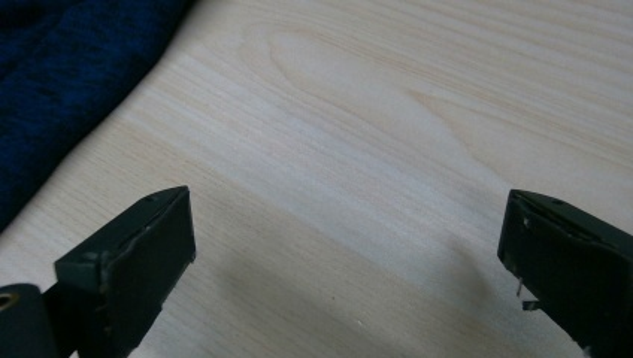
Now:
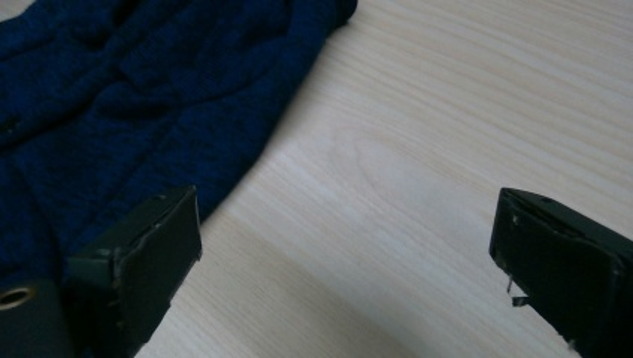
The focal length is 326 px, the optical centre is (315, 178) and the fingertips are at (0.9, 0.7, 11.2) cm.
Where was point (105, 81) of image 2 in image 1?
out of view
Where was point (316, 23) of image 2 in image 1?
out of view
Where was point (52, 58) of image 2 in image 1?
out of view
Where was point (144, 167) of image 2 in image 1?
[14, 75]
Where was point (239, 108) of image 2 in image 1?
[126, 2]
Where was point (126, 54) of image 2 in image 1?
out of view
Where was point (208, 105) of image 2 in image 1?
[90, 2]
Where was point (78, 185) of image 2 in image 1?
out of view
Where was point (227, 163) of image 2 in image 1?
[116, 63]
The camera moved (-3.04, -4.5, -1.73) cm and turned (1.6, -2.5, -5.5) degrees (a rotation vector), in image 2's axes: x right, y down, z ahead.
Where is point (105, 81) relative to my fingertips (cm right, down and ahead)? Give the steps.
Same point in image 1: out of view, so can't triangulate
Depth by eye ≈ 17.7 cm
Right of the camera ≈ -11.6 cm
Down from the camera ≈ -5.4 cm
Offset = (right, down, depth) − fingertips = (-11.6, -5.4, 17.7) − (0.9, 0.7, 11.2) = (-12.5, -6.1, 6.5) cm
Between the fingers? no
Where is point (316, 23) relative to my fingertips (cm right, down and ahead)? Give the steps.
Same point in image 1: out of view, so can't triangulate
Depth by eye ≈ 18.4 cm
Right of the camera = (x − centre x) × depth ÷ focal length = (316 − 315) × 18.4 ÷ 326 = 0.1 cm
Down from the camera = (y − centre y) × depth ÷ focal length = (23 − 178) × 18.4 ÷ 326 = -8.7 cm
Offset = (right, down, depth) − fingertips = (0.1, -8.7, 18.4) − (0.9, 0.7, 11.2) = (-0.8, -9.4, 7.2) cm
Between the fingers? no
